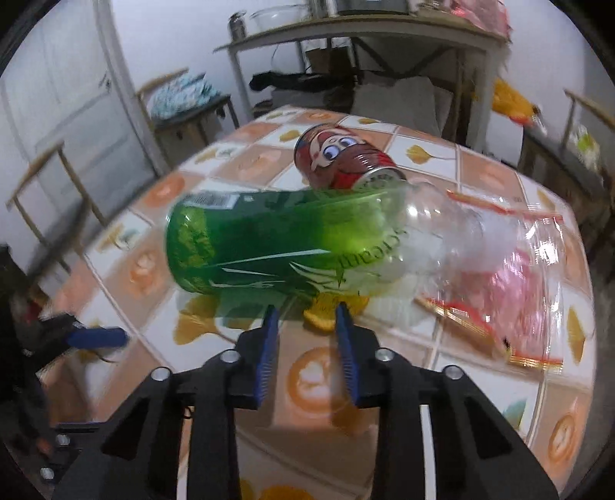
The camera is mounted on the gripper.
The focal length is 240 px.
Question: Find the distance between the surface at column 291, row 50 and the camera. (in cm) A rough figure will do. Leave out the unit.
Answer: 113

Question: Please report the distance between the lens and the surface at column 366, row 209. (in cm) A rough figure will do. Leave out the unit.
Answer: 11

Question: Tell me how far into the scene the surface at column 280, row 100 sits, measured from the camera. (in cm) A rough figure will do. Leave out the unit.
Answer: 101

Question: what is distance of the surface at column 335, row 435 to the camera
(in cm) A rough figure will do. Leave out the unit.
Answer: 10

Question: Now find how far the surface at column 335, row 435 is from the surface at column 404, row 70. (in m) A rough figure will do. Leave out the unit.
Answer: 1.82

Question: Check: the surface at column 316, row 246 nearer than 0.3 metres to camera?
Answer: Yes

